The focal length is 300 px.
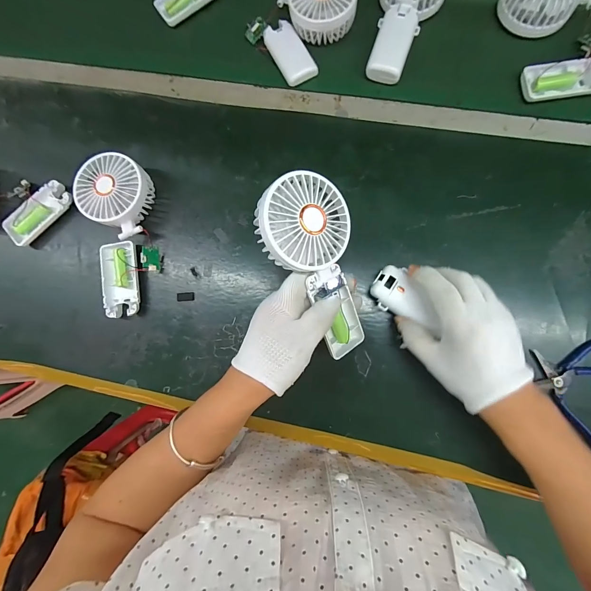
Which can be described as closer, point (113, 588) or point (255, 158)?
point (113, 588)

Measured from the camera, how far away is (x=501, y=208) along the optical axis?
1.115 ft

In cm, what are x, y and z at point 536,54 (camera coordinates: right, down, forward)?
(31.8, -31.8, 36.8)

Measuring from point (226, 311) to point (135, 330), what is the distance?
0.407ft

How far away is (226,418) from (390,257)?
0.826ft

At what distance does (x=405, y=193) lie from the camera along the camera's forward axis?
358mm

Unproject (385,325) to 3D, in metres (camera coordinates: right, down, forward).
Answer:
(0.108, 0.035, 0.353)

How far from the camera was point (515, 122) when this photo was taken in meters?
0.353

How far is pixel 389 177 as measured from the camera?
36.1cm

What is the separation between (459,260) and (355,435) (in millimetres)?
238

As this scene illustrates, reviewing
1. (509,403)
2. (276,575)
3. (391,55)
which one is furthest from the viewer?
(391,55)

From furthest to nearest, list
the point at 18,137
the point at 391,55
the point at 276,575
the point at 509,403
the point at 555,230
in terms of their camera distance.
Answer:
the point at 18,137 > the point at 391,55 > the point at 555,230 > the point at 509,403 > the point at 276,575

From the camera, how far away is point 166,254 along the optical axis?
403 millimetres

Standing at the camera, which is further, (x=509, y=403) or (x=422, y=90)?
(x=422, y=90)

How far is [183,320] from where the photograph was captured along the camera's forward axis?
1.278 ft

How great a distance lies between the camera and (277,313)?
271 mm

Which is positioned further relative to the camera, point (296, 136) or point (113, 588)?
point (296, 136)

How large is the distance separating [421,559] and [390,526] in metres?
0.025

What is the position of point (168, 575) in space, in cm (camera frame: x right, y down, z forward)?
(-7.7, 17.1, 19.4)

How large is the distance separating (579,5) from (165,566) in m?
0.698

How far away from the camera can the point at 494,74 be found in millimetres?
372

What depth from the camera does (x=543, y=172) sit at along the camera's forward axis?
0.334m

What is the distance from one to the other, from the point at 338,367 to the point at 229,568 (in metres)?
0.211
